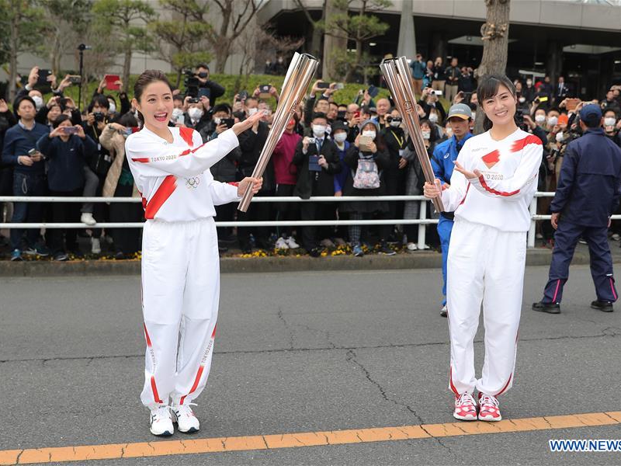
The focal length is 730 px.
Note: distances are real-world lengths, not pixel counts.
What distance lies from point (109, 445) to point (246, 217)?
564 cm

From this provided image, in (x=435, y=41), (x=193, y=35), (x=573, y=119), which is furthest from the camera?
(x=435, y=41)

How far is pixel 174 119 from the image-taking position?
8959 millimetres

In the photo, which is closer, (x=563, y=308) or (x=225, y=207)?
(x=563, y=308)

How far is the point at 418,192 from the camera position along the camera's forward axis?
9.31 meters

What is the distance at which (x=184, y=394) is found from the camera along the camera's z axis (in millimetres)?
3789

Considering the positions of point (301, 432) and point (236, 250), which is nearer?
point (301, 432)

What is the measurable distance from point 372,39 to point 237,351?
26.6 metres

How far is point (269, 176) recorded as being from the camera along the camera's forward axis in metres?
8.81

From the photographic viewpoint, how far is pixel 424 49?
101ft

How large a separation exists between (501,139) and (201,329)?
74.7 inches

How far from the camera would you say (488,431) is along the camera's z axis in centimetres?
380

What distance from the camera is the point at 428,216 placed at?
31.3 feet

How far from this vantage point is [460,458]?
346 centimetres

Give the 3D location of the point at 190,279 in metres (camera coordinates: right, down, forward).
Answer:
(-0.60, 0.24, 3.69)

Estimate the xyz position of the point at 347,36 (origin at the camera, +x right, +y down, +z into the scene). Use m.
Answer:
(1.09, -5.82, 21.61)

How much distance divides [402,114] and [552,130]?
7877mm

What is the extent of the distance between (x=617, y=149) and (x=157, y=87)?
461cm

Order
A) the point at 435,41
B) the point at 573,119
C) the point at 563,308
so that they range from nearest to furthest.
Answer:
the point at 563,308 → the point at 573,119 → the point at 435,41

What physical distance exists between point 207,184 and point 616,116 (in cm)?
772

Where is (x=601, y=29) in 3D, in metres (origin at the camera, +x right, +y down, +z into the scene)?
(11.25, -7.86, 27.94)

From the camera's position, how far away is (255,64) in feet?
77.8
